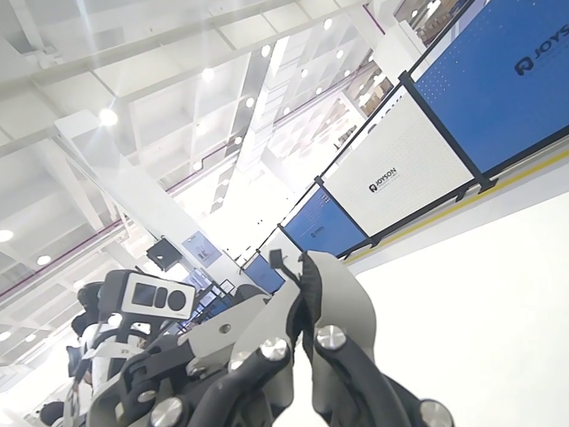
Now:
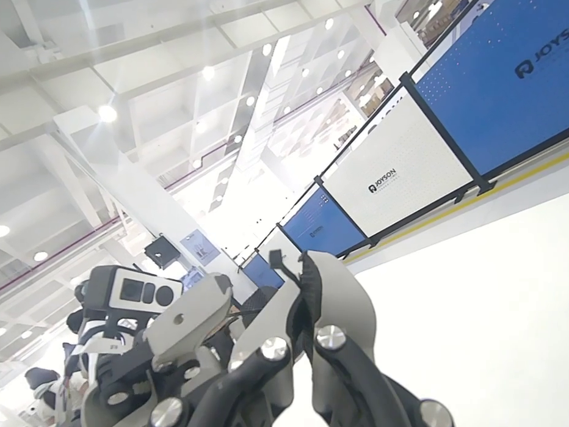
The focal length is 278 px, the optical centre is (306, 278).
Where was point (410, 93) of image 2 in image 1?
[409, 91]
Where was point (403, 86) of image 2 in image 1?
[402, 85]
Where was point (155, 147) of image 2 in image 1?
[156, 150]
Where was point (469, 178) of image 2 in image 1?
[470, 176]
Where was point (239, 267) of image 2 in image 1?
[241, 268]
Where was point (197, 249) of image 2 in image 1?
[199, 251]
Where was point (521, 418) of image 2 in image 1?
[523, 416]
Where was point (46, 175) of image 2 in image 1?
[48, 179]
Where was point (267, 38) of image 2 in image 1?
[265, 39]
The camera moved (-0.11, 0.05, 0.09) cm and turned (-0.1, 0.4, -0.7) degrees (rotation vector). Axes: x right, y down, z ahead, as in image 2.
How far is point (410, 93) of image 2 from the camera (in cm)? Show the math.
Same point in image 1: (409, 91)
Lens distortion: small
Without the rotation = (409, 91) rotated by (0.1, -0.4, 0.7) degrees = (409, 92)
Parallax in x = 409 - 410 = -1 px, too small to triangulate
Depth by eye ~ 202.3 cm
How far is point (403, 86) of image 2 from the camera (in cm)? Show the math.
Same point in image 1: (402, 85)
Lens distortion: small
Without the rotation = (402, 85) rotated by (0.1, -0.4, 0.7) degrees = (402, 86)
Parallax in x = 402 - 403 = -1 px, too small to triangulate
Depth by eye ~ 202.6 cm
